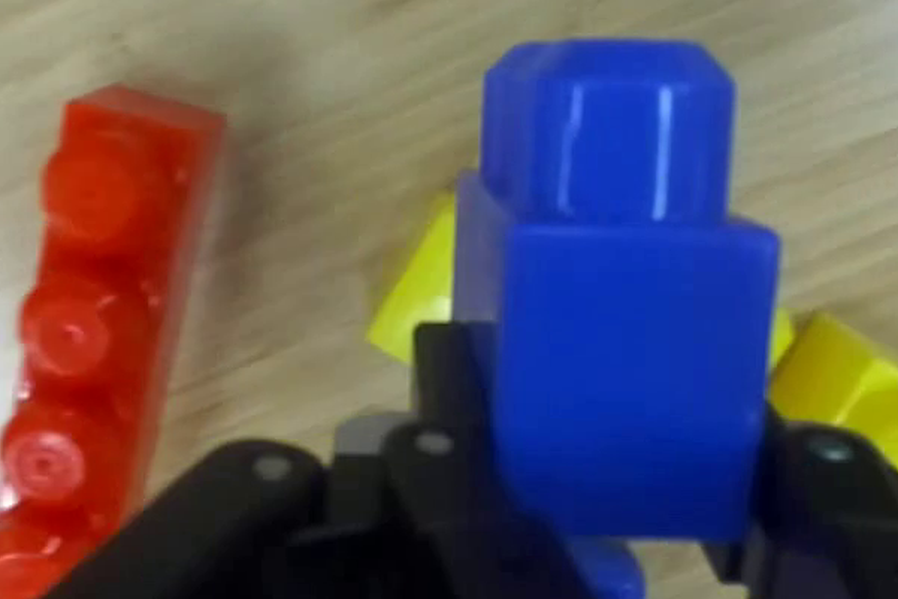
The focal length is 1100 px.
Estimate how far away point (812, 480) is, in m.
0.12
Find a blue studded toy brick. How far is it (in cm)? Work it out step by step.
Pixel: (611, 269)
Edge pixels: (604, 536), (627, 40)
Size in pixels = √((627 - 604)² + (536 - 40)²) = 497 px
Physical size ≈ 6.1 cm
Depth = focal length × physical size / size in pixels = 1100 × 6.1 / 497 = 13.5 cm
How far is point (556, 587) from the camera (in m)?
0.09
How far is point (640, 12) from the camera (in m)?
0.27
